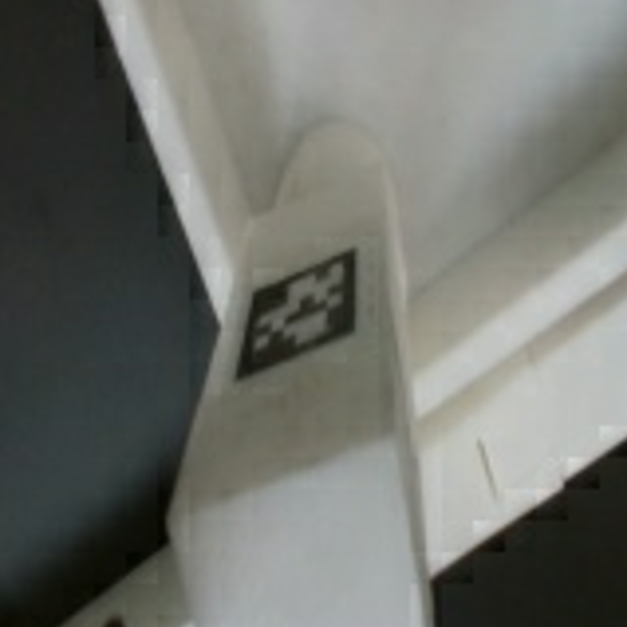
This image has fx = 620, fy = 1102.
Input: Point (72,147): more than 32 centimetres from the lens or not?
Output: no
Input: From the camera, how far is point (80,13)? Report lengths in cm. A rough figure will do. Reply in plain English.
Output: From the viewpoint of this photo, point (80,13) is 16 centimetres away.
Input: Quick one: point (475,384) nearer the lens than point (262,459)?
Output: no
Input: What distance separates point (57,384) from the camera? Report lengths in cm. A rough figure will do. Reply in plain English.
Output: From the lens, point (57,384) is about 19 centimetres away.
Input: Does point (459,419) or point (25,147) sit farther from the camera? Reply in plain English.
Output: Of point (459,419) and point (25,147), the one sitting further away is point (25,147).
Input: Not the pixel distance, the real one: how far is point (72,147) from point (262,459)? Report lengths in cm. A rough figure will do. Reply in plain English.
Output: The estimated distance from point (262,459) to point (72,147) is 11 centimetres.
Input: Using depth, how far is point (80,13) from point (459,419)? Report lengths in cm. A rough figure will do. Reply in plain English.
Output: The estimated distance from point (459,419) to point (80,13) is 11 centimetres.
